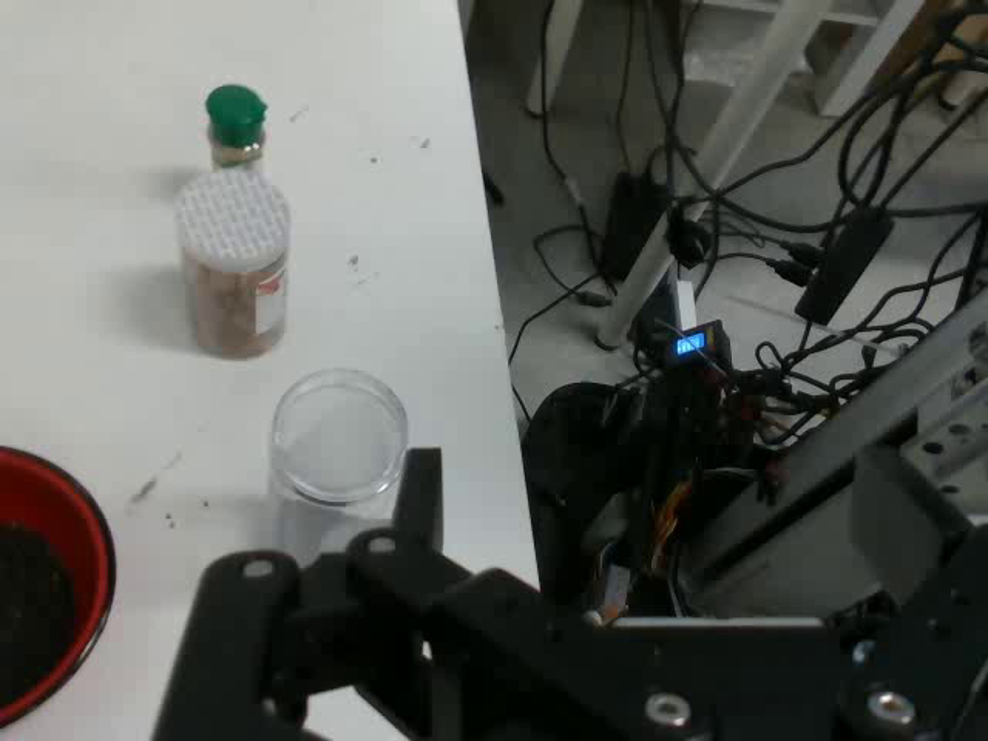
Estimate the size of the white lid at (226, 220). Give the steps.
Actual span ≈ 6.2 cm
Endpoints: (176, 220), (289, 220)
Span in pixels = 289 - 176 = 113 px
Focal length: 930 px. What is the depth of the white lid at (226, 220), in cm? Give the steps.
Depth = focal length × actual span / span in pixels = 930 × 6.2 / 113 = 51.0 cm
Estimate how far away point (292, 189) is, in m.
0.712
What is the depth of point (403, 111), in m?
0.775
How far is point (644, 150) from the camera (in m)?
1.592
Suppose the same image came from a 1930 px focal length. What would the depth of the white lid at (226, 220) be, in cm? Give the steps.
Depth = focal length × actual span / span in pixels = 1930 × 6.2 / 113 = 105.9 cm
